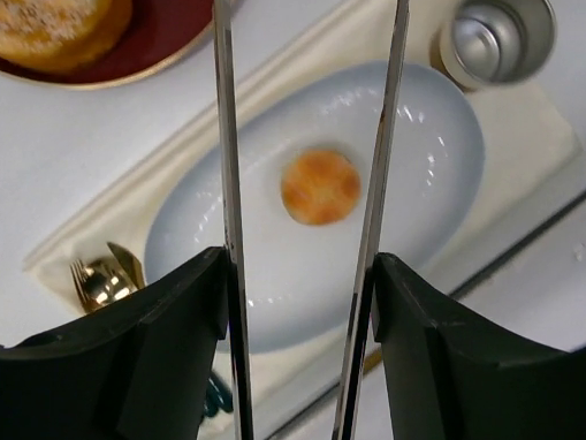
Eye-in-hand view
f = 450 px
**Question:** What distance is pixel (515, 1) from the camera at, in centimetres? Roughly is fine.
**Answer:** About 33 centimetres

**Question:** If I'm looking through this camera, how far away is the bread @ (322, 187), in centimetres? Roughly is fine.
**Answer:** About 37 centimetres

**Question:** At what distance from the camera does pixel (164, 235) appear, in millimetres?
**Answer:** About 385 millimetres

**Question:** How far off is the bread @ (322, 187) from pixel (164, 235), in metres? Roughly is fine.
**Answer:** About 0.14 metres

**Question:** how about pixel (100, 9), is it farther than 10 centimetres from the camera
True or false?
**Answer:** True

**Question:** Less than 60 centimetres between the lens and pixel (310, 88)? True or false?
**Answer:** True

